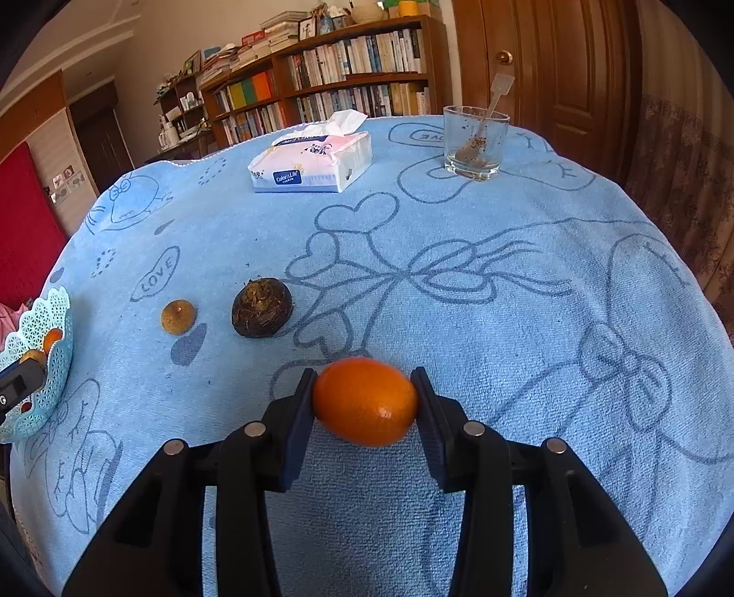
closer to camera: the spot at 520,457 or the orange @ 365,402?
The closer one is the spot at 520,457.
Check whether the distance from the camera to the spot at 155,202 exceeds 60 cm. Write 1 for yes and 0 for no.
0
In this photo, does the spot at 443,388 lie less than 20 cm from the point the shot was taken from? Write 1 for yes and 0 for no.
1
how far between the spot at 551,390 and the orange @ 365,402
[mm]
My estimate is 96 mm.
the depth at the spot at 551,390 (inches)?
About 4.5 in from the camera.
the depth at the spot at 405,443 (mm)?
Maybe 115 mm.
